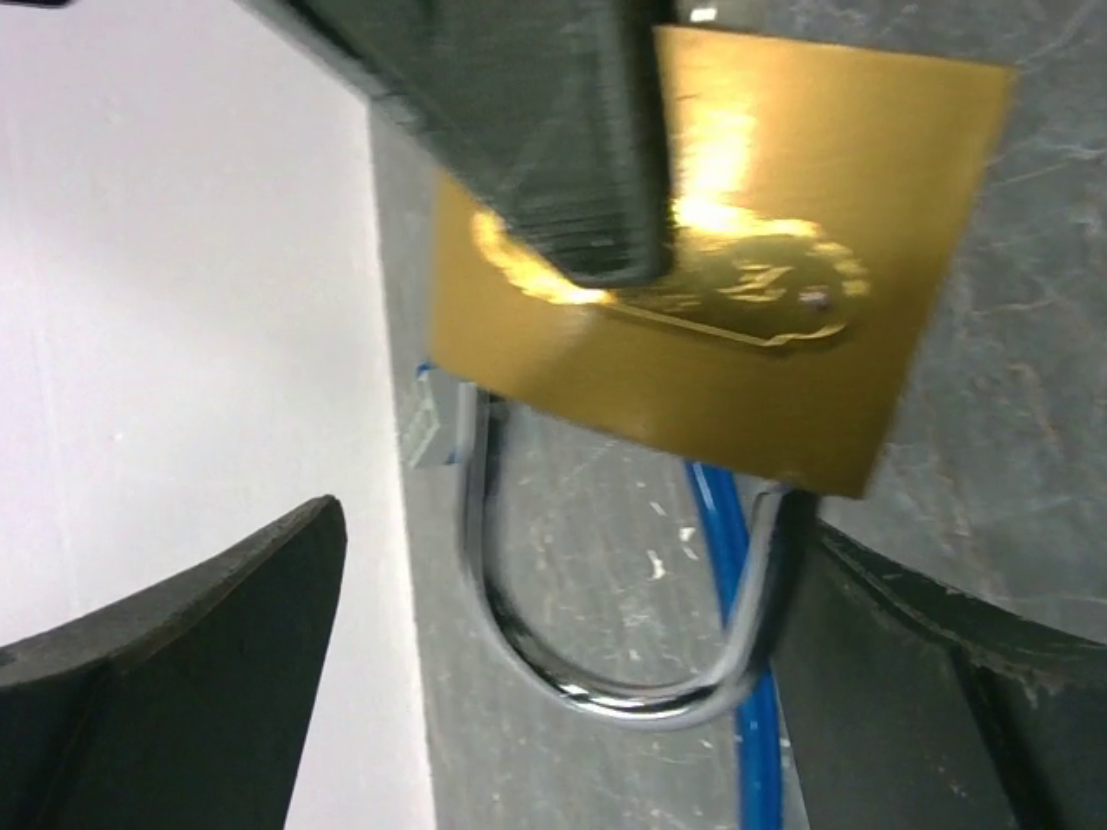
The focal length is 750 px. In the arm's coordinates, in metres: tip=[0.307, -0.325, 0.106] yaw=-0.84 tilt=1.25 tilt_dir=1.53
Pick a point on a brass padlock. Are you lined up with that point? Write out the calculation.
Brass padlock: at (730, 363)
Going straight down, the gripper lands at: (874, 464)
Gap right in the picture ≈ 0.059 m (measured parallel to the ground, though from here the point appears left of the landing spot)
Gap up in the picture ≈ 0.034 m
Picture right, in the arm's axes = (cos(yaw), sin(yaw)) = (cos(-0.84), sin(-0.84)) = (0.667, -0.745)
Picture up, in the arm's axes = (-sin(yaw), cos(yaw)) = (0.745, 0.667)
Move = gap right × picture right + gap up × picture up = 0.059 × (0.667, -0.745) + 0.034 × (0.745, 0.667) = (0.065, -0.021) m
Goal = tip + move = (0.307, -0.325) + (0.065, -0.021) = (0.372, -0.346) m
Length of the move = √(0.065² + (-0.021)²) = 0.068 m
Lined up (within 0.02 m)? 0.068 ≥ 0.02, so no
